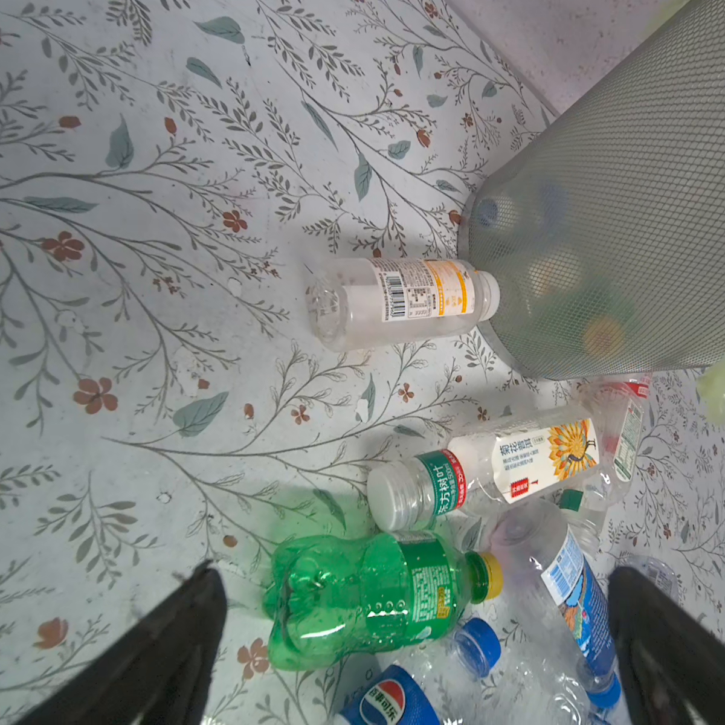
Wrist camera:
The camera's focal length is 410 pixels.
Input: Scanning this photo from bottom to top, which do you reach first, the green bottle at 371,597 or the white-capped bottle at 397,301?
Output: the green bottle
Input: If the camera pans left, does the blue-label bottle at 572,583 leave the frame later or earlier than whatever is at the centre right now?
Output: earlier
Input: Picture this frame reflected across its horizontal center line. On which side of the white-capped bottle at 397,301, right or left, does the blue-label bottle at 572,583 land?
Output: right
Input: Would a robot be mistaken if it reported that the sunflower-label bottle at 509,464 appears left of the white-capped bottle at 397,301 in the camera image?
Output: yes
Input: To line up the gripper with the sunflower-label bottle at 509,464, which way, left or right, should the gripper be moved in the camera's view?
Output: right
